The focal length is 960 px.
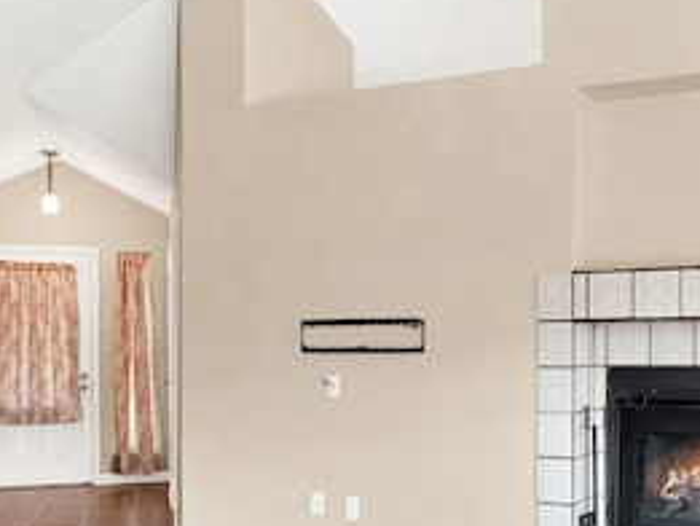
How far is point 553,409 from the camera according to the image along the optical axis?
3820mm

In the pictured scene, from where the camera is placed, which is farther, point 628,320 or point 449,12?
point 449,12

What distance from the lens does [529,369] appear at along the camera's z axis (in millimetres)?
3927

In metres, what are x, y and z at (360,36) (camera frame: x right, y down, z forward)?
(0.09, -1.32, 5.94)

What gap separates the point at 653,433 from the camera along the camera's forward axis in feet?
12.4

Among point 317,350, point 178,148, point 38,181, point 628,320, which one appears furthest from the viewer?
point 38,181

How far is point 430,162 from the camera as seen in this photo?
14.0 ft

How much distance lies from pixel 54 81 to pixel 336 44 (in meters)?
1.56

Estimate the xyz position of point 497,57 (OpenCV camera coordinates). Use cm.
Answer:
(90, -122, 588)

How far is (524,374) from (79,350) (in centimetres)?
519

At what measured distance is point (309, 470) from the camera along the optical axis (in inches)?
178

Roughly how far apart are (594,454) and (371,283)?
4.16 ft

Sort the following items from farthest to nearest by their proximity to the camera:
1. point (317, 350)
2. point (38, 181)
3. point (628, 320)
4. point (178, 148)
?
point (38, 181)
point (178, 148)
point (317, 350)
point (628, 320)

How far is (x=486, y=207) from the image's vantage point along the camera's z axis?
4.09 metres

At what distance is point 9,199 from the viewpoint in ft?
27.0

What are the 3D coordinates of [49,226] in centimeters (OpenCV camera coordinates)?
(-234, -25, 828)

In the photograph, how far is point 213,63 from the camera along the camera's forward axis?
507 cm

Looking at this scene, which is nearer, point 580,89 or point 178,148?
point 580,89

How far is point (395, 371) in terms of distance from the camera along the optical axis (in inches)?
169

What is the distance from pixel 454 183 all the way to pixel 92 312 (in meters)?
4.89

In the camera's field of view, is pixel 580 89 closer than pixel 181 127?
Yes

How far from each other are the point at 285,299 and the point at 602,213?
157 centimetres

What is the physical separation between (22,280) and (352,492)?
465cm
